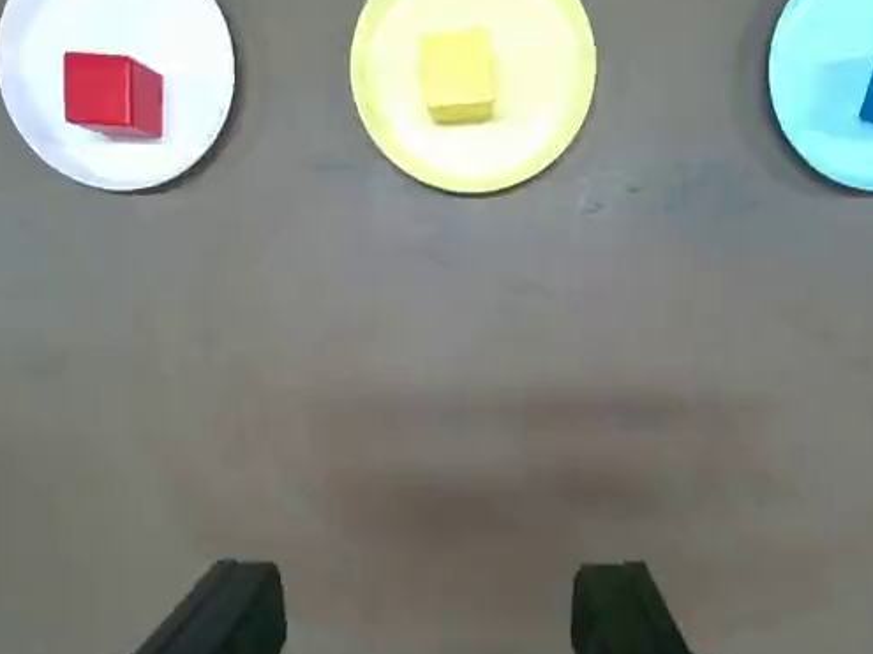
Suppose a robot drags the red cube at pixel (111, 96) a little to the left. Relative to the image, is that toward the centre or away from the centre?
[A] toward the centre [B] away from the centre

[B]

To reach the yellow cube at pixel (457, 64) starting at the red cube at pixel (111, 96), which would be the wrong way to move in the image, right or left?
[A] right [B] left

[B]

